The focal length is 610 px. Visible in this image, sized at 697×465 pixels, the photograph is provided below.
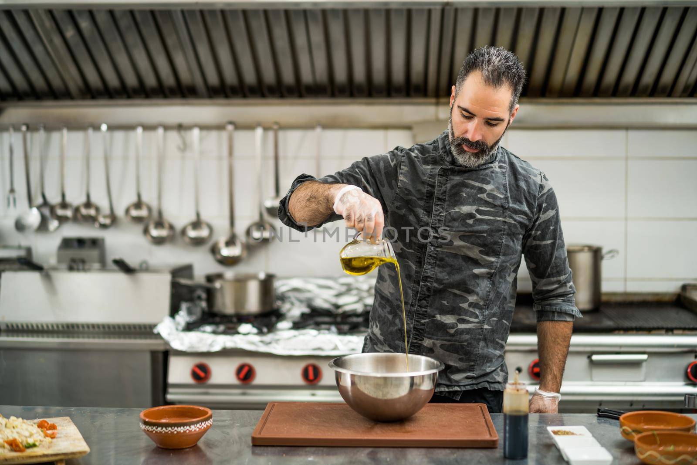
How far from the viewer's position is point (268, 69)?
299 centimetres

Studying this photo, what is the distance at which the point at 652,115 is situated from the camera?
299 centimetres

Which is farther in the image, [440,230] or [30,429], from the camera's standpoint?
[440,230]

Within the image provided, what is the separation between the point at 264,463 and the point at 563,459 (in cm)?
61

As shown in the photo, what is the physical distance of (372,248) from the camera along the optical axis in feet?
4.72

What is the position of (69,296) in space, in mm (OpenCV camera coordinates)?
(-1214, 280, 2672)

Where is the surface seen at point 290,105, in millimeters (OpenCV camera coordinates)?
(-290, -634, 3066)

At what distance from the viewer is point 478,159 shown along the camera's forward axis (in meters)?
1.73

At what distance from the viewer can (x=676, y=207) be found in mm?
3107

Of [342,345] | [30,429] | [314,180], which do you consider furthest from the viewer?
[342,345]

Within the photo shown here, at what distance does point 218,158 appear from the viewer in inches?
125

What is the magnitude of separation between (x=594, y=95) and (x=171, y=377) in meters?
2.39

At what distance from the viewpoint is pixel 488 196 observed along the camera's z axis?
5.85ft

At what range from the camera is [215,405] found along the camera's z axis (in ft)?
8.30

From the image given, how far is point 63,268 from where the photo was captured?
2.77 metres

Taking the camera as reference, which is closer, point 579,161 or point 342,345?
point 342,345

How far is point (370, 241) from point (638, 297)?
2208 millimetres

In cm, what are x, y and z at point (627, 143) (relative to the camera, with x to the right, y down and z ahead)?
(141, -45, 310)

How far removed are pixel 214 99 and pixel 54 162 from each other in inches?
36.7

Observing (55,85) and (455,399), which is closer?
(455,399)

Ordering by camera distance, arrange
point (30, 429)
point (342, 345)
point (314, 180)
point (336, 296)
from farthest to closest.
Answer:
point (336, 296) → point (342, 345) → point (314, 180) → point (30, 429)

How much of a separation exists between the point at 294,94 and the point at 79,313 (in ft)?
4.73

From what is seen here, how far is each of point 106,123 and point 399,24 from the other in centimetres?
154
